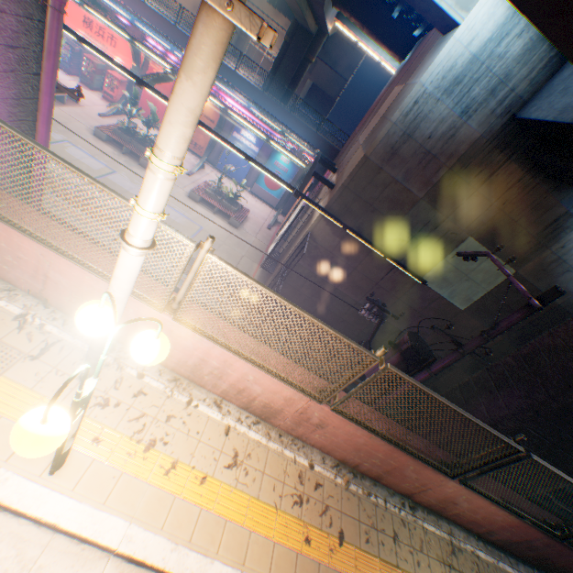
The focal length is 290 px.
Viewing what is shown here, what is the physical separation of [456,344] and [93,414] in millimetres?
6394

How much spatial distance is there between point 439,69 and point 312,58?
22.6 m

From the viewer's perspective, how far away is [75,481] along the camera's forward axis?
10.0 feet

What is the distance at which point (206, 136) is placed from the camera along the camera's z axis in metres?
24.2

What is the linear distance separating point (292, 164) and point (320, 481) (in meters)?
23.8

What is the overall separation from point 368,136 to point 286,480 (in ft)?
49.2

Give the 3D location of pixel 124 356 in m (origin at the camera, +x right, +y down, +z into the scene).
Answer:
(-2.33, 0.99, 4.19)

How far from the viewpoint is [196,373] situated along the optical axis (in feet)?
14.3

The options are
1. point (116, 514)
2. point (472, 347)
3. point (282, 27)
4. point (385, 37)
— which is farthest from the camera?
point (282, 27)

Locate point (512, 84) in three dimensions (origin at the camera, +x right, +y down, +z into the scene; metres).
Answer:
(8.06, -7.22, 10.51)

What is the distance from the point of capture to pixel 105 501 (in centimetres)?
309

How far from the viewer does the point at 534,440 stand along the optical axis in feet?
20.7

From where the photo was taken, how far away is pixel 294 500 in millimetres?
4166

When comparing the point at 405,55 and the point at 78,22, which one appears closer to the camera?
the point at 405,55

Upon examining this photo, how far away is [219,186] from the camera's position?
20.0 m

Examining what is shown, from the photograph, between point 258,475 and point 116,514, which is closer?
point 116,514

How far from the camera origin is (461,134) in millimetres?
11531

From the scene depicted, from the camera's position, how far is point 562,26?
6659 millimetres

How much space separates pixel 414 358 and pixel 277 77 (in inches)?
1248

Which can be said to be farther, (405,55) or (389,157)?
(405,55)

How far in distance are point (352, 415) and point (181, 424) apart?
7.85ft

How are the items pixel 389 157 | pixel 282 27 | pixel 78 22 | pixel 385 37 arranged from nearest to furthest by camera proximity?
pixel 389 157 < pixel 385 37 < pixel 78 22 < pixel 282 27

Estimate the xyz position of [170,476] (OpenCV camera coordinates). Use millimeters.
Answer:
(-1406, 2286, 3541)
